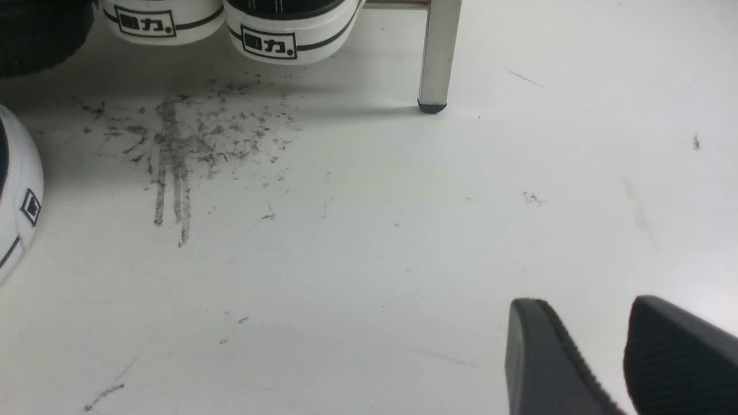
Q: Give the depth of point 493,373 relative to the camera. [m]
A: Roughly 0.235 m from the viewpoint.
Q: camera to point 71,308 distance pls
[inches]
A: Point 71,308 sits about 9.8 in away.
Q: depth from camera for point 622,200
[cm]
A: It's roughly 32.5 cm from the lens.
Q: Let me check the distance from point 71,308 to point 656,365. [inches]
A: Approximately 9.7 in.
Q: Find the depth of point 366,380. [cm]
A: Somewhere near 23.0 cm.
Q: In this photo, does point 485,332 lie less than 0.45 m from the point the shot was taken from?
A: yes
